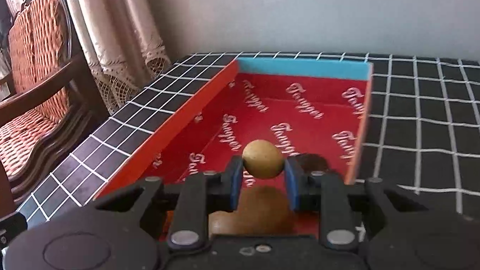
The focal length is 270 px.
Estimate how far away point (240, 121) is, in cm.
31.2
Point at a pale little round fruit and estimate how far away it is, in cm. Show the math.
Location: (263, 160)
Endpoints: (249, 173), (275, 146)
Apparent size = √((275 − 249)² + (173 − 146)²) = 37 px
Actual size ≈ 1.8 cm
Depth = focal length × actual size ÷ apparent size = 270 × 1.8 ÷ 37 = 13.1 cm
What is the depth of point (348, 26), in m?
0.416
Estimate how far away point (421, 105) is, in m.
0.270
